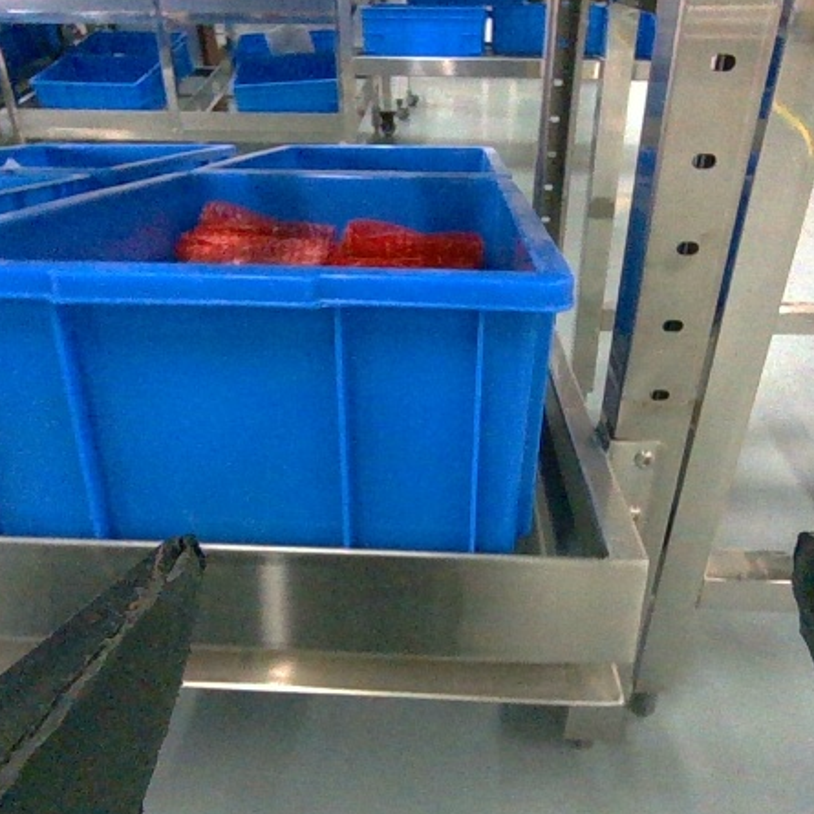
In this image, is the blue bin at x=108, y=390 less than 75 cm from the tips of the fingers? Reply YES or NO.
YES
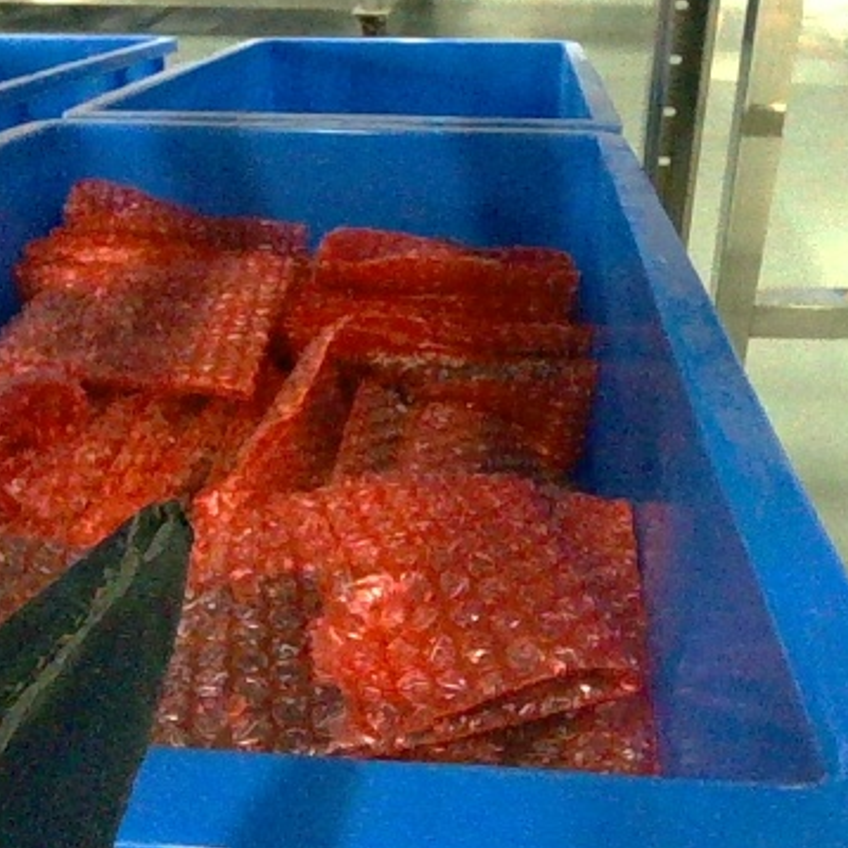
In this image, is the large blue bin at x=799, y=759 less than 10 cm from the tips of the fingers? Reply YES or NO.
YES
